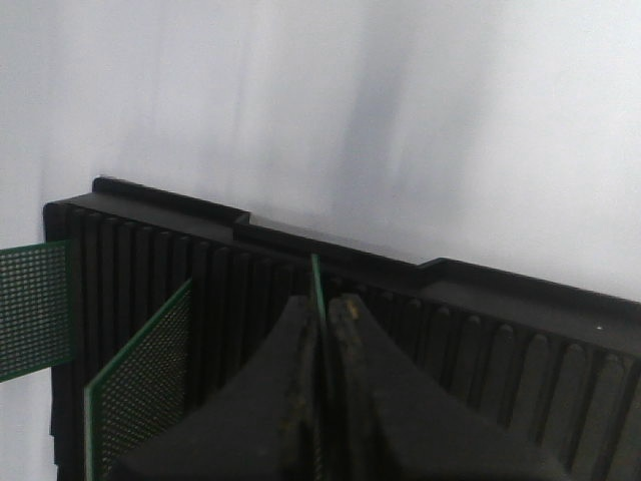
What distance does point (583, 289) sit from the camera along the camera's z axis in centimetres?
17.0

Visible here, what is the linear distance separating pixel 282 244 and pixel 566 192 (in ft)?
0.342

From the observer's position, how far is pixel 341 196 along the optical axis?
20.4 cm

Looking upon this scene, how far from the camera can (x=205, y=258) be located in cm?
19.1

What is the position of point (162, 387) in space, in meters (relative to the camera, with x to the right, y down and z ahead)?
(-0.057, 0.061, 0.178)

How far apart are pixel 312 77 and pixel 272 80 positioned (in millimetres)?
19

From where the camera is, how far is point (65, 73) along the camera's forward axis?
0.859 ft

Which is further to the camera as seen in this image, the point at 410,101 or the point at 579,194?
the point at 410,101

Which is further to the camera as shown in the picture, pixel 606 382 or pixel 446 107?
pixel 446 107

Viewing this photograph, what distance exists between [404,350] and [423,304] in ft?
0.056

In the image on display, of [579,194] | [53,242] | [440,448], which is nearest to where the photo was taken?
[440,448]

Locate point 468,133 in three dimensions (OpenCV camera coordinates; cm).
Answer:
(5.4, -3.1, 18.2)

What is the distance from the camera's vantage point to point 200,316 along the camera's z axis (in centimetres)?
19.4

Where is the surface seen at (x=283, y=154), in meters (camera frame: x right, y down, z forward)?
(-0.016, -0.028, 0.213)

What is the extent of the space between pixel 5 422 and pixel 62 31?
234mm

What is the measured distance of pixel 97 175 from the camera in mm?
258

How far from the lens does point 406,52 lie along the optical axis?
7.43 inches

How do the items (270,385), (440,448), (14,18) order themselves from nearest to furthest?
1. (440,448)
2. (270,385)
3. (14,18)

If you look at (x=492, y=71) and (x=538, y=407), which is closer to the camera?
(x=538, y=407)

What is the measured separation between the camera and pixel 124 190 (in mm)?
246

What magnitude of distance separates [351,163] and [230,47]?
3.05 inches

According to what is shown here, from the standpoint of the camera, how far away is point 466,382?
15.5cm
